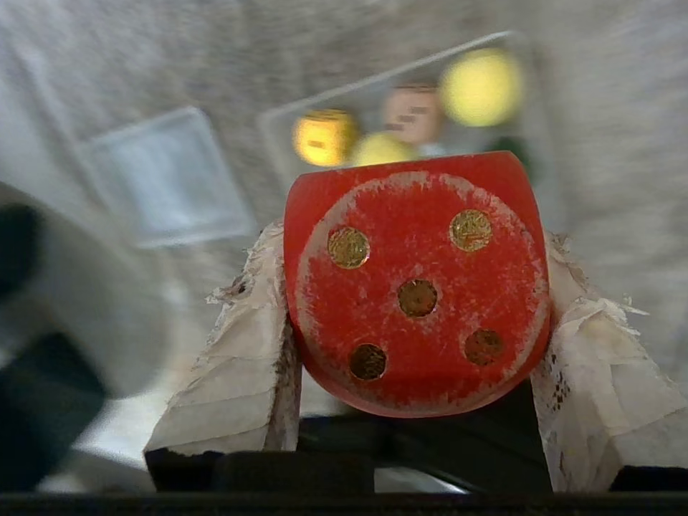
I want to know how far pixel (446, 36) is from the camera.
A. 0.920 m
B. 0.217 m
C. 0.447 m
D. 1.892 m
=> C.
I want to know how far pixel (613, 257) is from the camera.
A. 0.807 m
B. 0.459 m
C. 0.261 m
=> B.
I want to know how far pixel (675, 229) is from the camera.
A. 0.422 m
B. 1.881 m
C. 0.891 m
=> A.
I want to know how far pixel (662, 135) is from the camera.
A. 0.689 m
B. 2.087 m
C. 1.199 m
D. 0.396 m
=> D.
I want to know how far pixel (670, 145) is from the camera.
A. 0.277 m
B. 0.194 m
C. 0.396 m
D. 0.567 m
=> C.
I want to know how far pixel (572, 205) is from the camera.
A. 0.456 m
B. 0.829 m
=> A.
